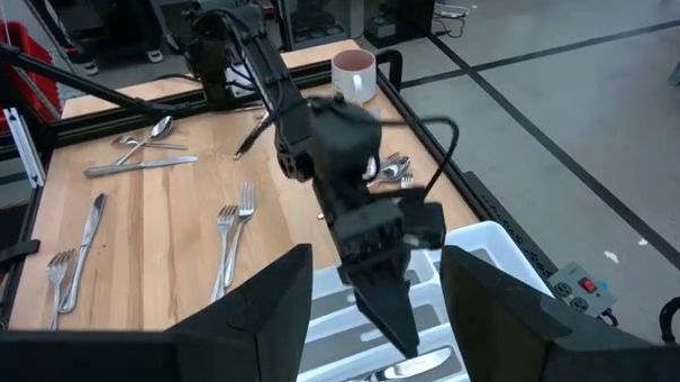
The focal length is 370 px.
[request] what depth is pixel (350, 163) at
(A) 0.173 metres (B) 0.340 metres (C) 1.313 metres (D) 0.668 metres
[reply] B
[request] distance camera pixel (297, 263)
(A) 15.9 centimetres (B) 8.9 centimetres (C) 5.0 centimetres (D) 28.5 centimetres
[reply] B
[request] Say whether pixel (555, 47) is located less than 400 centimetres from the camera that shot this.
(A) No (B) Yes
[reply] B
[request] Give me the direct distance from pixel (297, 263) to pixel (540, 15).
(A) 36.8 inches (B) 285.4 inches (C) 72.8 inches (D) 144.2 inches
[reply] D
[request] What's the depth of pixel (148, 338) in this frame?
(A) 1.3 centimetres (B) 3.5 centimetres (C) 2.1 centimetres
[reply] B
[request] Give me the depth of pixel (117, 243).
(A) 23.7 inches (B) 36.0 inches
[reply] A
